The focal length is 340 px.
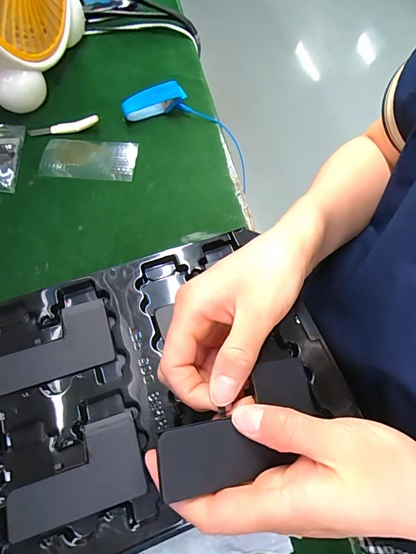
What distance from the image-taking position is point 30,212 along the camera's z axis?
0.363 m

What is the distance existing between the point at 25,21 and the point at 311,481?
0.562 meters

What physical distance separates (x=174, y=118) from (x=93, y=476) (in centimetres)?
40.0

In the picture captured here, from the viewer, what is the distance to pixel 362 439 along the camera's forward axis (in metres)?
0.165

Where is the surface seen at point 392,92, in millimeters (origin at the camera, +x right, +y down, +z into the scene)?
(168, -169, 308)

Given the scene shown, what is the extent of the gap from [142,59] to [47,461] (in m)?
0.508

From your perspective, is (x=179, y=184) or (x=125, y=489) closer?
(x=125, y=489)

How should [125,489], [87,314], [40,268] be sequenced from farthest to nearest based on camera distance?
[40,268] → [87,314] → [125,489]

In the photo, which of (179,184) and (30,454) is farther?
(179,184)

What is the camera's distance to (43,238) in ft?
1.154

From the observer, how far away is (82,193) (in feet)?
1.230

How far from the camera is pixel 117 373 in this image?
0.282 metres

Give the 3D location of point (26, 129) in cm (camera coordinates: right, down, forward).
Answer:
(-21.9, -17.7, 40.7)

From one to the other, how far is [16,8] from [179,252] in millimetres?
360

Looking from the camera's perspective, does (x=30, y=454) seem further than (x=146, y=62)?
No

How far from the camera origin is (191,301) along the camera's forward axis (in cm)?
19.6

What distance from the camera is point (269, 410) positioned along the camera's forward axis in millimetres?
179

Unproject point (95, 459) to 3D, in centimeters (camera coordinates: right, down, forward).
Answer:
(-8.4, 13.6, 25.1)

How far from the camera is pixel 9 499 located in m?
0.240

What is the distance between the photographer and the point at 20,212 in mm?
360

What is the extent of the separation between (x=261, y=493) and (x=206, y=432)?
0.037m

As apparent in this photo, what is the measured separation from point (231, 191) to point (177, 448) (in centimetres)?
28.6

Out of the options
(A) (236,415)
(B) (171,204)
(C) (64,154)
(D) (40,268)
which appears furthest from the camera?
(C) (64,154)
